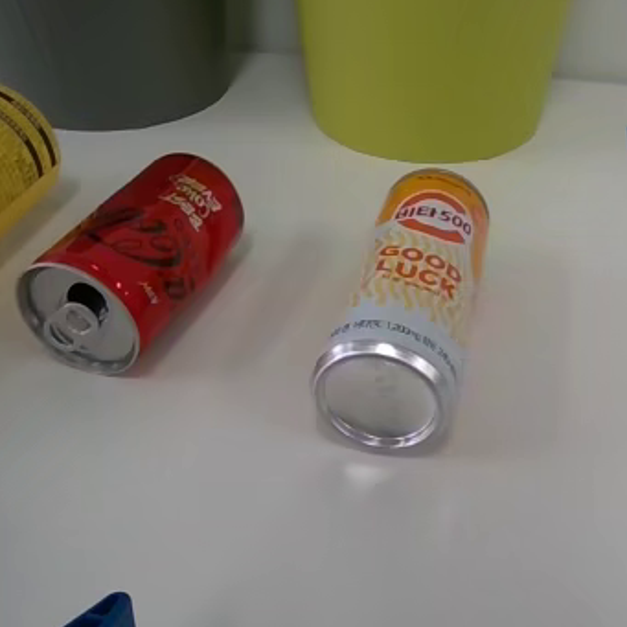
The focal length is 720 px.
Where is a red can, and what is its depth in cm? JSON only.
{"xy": [133, 260], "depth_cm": 27.9}
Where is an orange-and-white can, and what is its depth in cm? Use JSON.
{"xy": [409, 311], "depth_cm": 25.1}
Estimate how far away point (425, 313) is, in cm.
25.5
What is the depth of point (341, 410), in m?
0.265
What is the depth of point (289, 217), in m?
0.398
